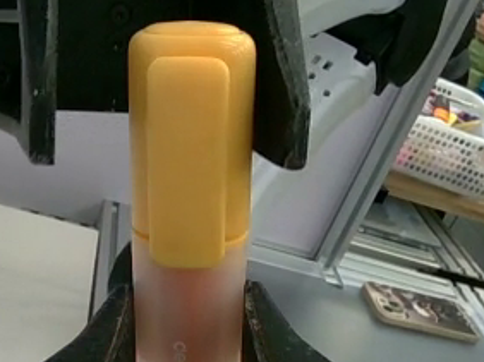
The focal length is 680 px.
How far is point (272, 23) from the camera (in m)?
0.133
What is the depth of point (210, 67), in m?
0.119
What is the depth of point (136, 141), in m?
0.126
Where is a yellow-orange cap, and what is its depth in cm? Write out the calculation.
Location: (193, 67)
Edge pixels: (192, 23), (192, 266)
Apparent size = 266 - 23 = 243 px
Actual size ~ 4.6 cm
Distance = focal length * actual size / apparent size = 680 * 4.6 / 243 = 12.9 cm
